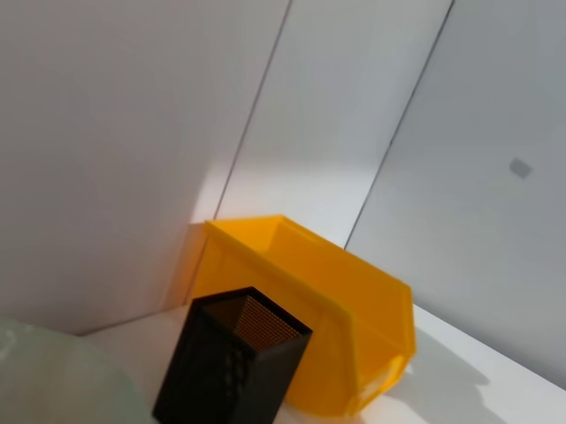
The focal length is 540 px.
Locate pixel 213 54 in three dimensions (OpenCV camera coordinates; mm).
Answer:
(-55, -140, 472)

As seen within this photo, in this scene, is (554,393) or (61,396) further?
(554,393)

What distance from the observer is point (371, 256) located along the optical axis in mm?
923

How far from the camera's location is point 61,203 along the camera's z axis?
41.4 centimetres

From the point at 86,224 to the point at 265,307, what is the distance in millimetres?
162

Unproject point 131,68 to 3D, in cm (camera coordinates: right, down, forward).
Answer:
(-11.0, -11.1, 40.9)

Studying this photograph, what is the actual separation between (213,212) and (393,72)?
371 millimetres

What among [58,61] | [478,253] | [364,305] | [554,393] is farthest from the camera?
[478,253]

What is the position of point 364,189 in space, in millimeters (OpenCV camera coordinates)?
(146, -42, 897)

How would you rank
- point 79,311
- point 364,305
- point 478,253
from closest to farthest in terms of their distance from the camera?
point 79,311 → point 364,305 → point 478,253

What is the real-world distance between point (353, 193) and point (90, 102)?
0.535 meters

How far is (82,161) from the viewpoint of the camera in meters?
0.411

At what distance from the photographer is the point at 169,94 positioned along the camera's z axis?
0.451 meters

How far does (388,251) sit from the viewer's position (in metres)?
0.907

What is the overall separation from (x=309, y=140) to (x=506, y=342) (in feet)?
1.467

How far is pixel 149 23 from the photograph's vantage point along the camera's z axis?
405 millimetres

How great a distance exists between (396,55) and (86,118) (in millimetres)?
501

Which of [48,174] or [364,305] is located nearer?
[48,174]

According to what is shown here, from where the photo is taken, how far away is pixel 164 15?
0.412 metres

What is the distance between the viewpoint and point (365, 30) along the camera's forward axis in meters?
0.662

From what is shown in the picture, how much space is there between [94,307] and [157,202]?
0.112 m

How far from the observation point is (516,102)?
80.0 cm

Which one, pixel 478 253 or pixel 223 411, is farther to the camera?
pixel 478 253
